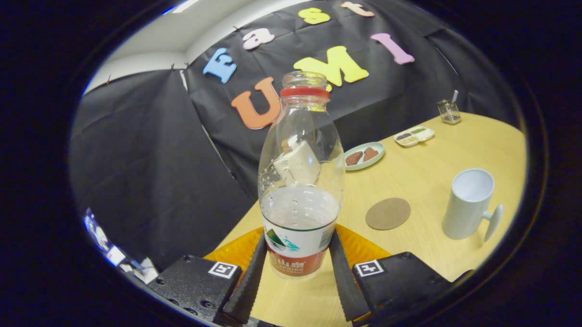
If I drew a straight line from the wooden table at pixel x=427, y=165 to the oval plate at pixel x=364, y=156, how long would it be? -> Roughly 26 cm.
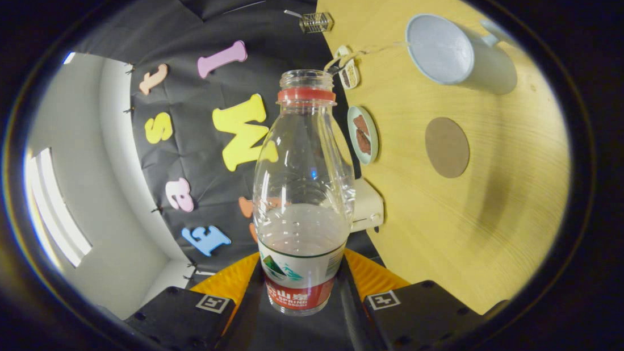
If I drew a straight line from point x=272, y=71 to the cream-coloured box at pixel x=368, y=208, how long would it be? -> Roughly 73 cm.
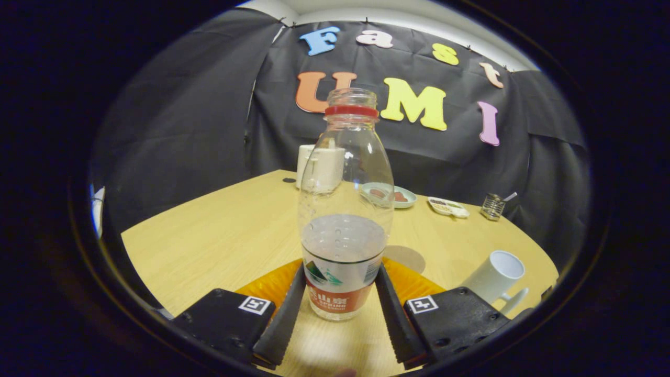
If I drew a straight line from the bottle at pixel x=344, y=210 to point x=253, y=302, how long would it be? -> Roughly 8 cm.
